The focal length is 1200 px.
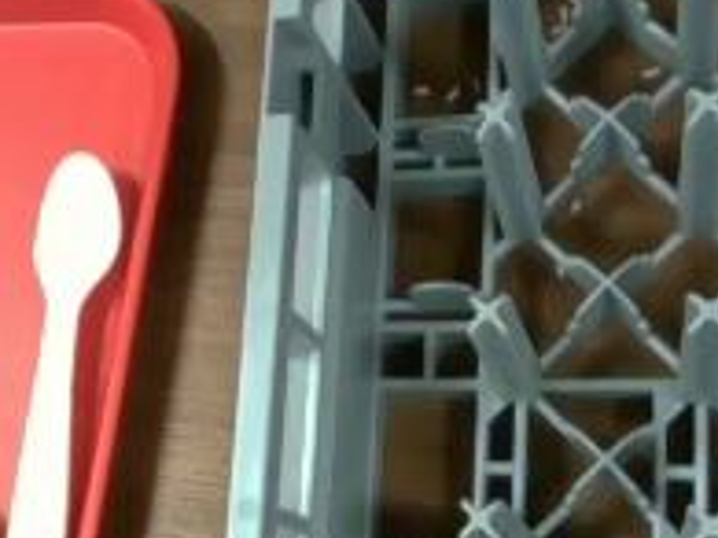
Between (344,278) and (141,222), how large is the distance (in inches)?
3.88

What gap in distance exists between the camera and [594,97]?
0.404 metres

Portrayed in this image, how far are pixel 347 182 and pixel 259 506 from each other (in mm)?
111

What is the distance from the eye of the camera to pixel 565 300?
385 mm

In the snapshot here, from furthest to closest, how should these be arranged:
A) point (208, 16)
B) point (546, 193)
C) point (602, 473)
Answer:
point (208, 16), point (546, 193), point (602, 473)

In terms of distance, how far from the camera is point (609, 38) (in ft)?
1.340

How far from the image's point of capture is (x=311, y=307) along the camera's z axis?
0.338m

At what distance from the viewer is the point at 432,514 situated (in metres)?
0.374

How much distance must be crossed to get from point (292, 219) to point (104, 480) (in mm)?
130

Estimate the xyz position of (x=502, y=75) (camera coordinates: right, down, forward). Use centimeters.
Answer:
(4.6, -6.3, 40.6)

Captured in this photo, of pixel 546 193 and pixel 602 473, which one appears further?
pixel 546 193

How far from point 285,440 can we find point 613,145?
0.152m

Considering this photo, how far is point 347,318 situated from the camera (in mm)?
361

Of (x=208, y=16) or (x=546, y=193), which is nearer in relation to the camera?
(x=546, y=193)

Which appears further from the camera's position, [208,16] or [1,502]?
[208,16]

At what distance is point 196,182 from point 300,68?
0.360 feet

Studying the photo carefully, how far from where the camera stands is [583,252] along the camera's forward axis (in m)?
0.390

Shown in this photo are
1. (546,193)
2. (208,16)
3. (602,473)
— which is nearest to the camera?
(602,473)

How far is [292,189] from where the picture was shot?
321 millimetres

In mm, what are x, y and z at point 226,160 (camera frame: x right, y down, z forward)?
(-49, -39, 439)

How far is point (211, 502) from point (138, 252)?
0.092 meters

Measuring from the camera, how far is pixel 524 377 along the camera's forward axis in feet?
1.132

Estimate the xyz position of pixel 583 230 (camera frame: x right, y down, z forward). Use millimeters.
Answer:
(71, -12, 393)
